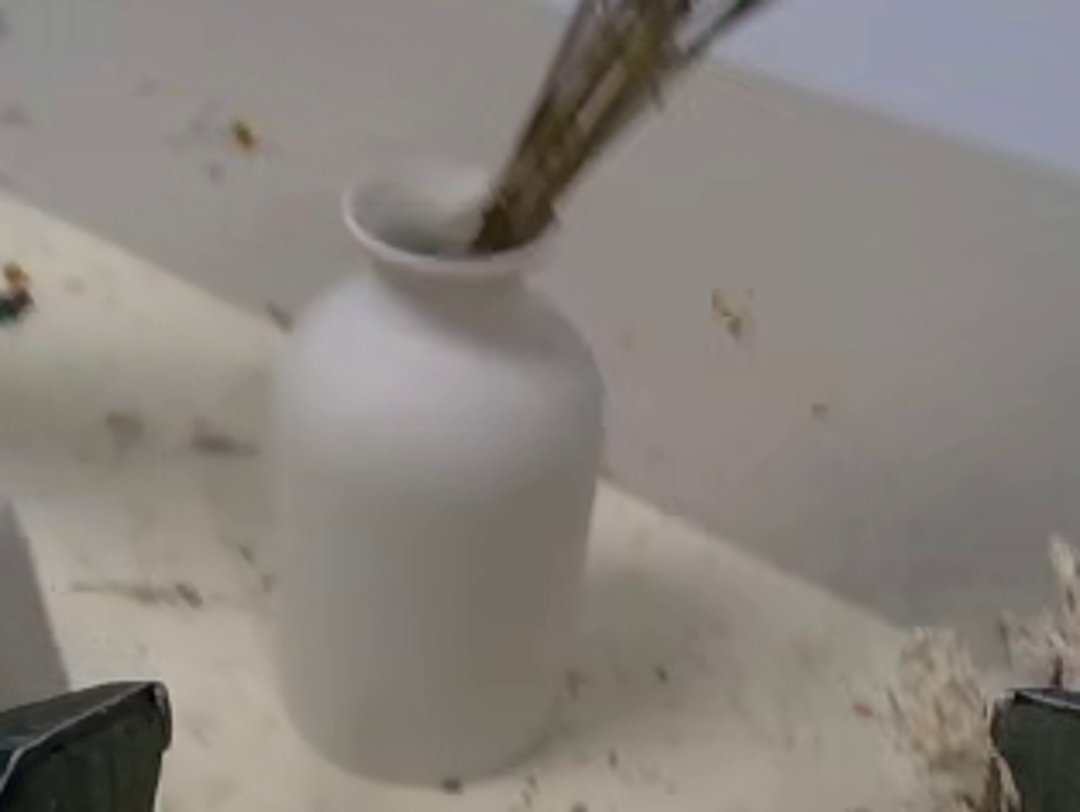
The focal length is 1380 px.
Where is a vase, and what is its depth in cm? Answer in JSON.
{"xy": [441, 400], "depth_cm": 27.9}
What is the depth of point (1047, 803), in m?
0.100
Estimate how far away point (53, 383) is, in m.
0.461
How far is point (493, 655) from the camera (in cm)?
31.9
